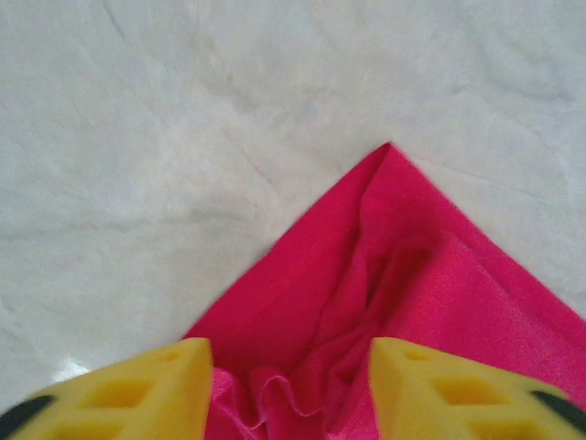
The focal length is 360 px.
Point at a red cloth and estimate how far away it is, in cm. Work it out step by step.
Location: (383, 260)
Edges: (199, 320), (523, 269)
Span in the image = sqrt((523 - 199)^2 + (320 - 269)^2) = 328 px
Physical span ≈ 19.7 cm
Distance from the camera = focal length * physical span / span in the image = 360 * 19.7 / 328 = 21.6 cm
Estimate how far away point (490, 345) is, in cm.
20.6
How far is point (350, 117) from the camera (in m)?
0.203
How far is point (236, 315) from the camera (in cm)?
19.1
